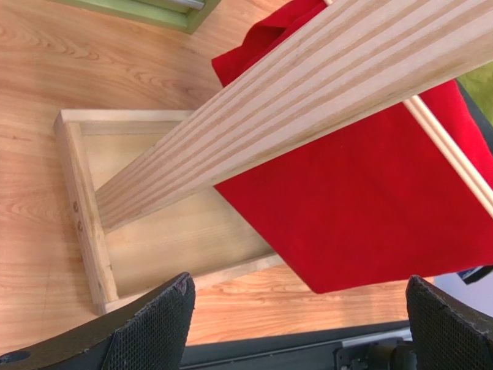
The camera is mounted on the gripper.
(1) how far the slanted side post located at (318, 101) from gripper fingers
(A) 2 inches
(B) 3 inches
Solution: (B)
